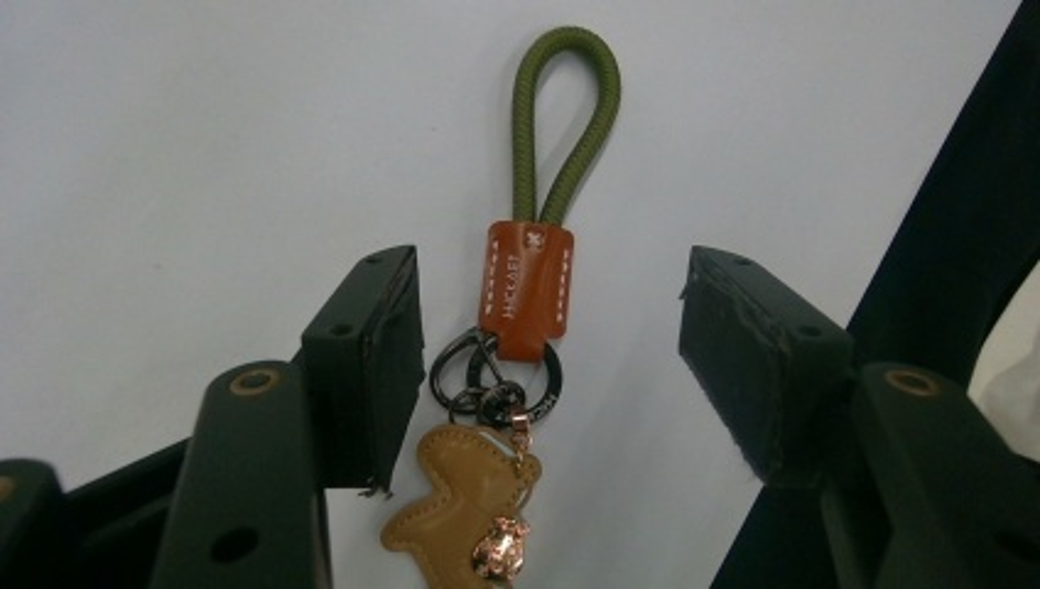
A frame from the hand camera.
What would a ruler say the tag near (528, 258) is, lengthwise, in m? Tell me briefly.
I'd say 0.04 m.
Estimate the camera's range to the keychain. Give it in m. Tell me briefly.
0.15 m, roughly.
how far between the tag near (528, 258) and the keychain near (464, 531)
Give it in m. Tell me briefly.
approx 0.08 m
